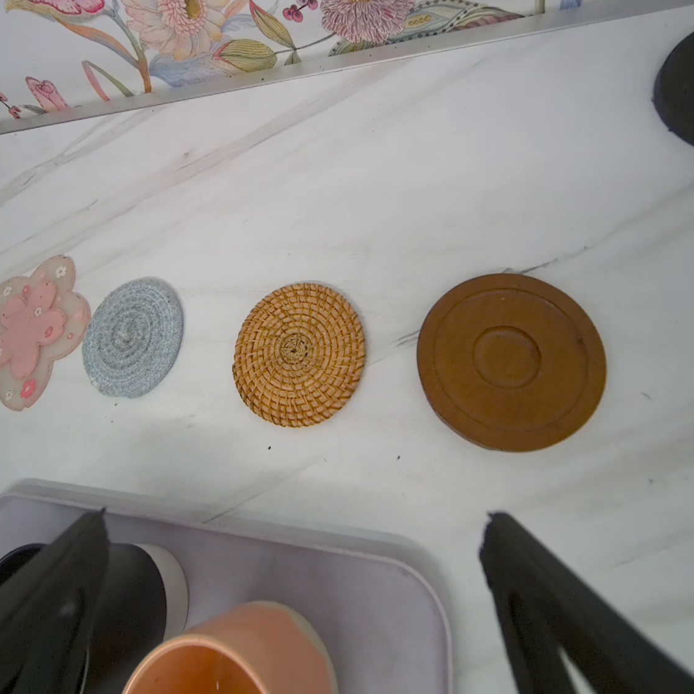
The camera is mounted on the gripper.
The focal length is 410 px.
Out of the brown wooden coaster @ <511, 348> and the peach-orange cup @ <256, 651>, the one positioned farther from the gripper's fingertips is the brown wooden coaster.
The translation of the translucent pink flower-shaped coaster @ <34, 315> that puts it where the brown wooden coaster @ <511, 348> is, in camera coordinates, is 414 mm to the right, 17 mm down and 166 mm back.
